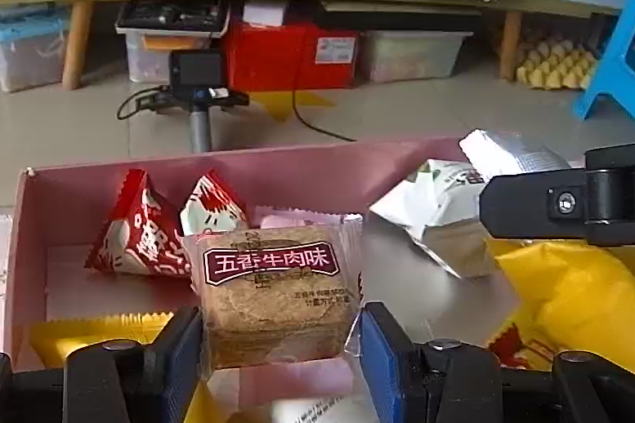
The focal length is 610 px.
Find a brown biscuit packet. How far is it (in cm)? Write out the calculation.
Location: (283, 291)
Edges: (201, 303), (360, 285)
Apparent size = sqrt((360 - 201)**2 + (303 - 285)**2) = 160 px
True size ~ 3.9 cm
Distance from the camera = focal length * true size / apparent size = 610 * 3.9 / 160 = 14.9 cm
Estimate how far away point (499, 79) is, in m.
1.253
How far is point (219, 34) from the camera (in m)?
0.997
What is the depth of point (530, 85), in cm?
124.8
